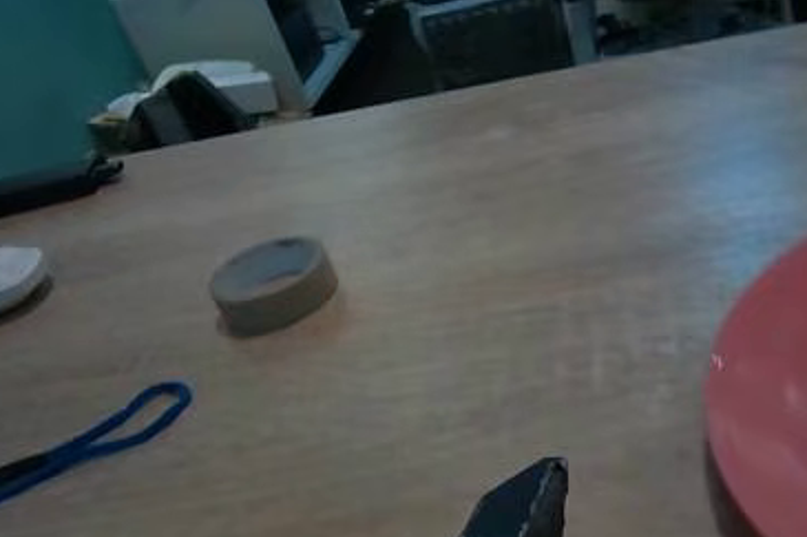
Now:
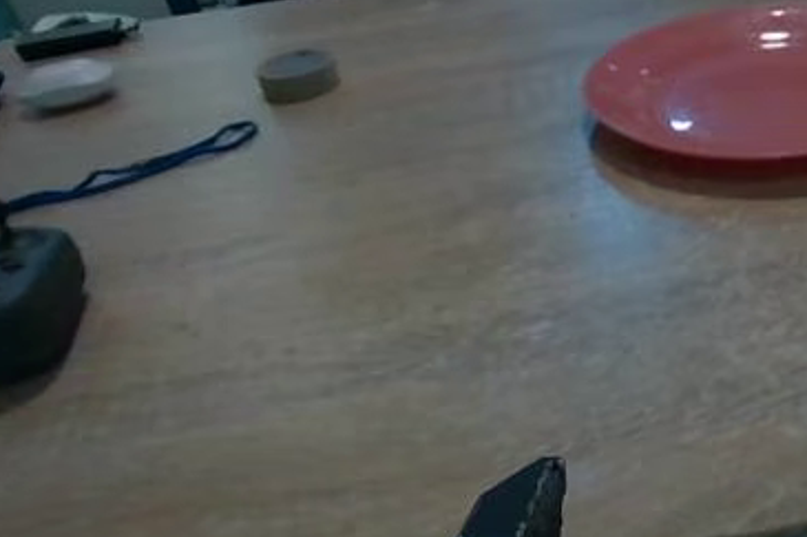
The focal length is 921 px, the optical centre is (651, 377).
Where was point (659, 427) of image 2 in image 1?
out of view
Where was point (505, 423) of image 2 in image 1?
out of view
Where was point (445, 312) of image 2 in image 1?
out of view
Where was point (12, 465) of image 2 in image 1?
out of view
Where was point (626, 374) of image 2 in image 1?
out of view
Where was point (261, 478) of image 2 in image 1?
out of view
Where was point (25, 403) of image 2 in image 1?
out of view
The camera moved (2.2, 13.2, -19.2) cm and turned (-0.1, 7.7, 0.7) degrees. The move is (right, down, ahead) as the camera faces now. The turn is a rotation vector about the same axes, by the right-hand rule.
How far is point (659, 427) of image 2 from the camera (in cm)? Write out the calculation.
In image 1: out of view, so can't triangulate
Depth ≈ 29.2 cm
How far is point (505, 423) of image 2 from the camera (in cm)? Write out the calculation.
In image 1: out of view, so can't triangulate
Depth ≈ 30.1 cm
